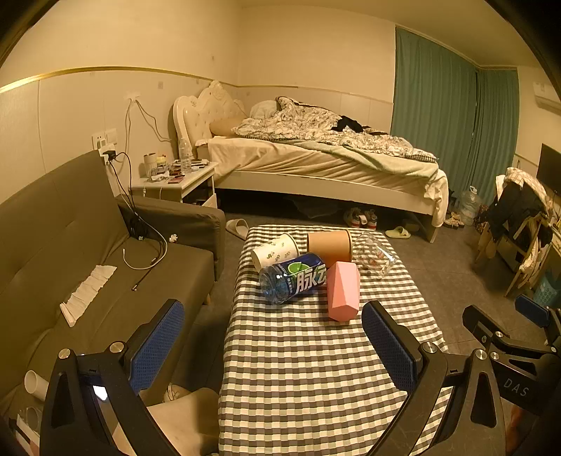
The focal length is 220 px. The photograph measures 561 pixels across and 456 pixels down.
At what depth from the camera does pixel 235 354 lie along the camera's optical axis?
11.45 inches

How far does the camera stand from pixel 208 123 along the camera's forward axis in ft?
5.19

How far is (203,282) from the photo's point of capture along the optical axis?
0.79m

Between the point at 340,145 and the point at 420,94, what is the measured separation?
2239 millimetres

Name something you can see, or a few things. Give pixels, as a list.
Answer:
- clear plastic bottle (293,277)

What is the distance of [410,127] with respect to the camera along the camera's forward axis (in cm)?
230.5

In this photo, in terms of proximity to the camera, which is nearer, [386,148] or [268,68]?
[386,148]

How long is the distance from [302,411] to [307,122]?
1965 mm

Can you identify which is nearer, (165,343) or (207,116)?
(165,343)

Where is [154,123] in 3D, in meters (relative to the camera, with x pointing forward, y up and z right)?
(1.102, 0.758, -0.775)

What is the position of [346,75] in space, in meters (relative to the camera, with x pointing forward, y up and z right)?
(2.064, 2.133, 0.957)

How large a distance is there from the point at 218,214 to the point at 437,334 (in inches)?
31.59

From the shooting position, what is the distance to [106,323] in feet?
1.61

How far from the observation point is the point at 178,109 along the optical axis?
3.953 feet

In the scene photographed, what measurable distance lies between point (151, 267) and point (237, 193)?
130.5 cm

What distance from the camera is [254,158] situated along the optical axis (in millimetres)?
1424

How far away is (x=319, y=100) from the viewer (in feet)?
7.66

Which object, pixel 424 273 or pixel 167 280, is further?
pixel 424 273
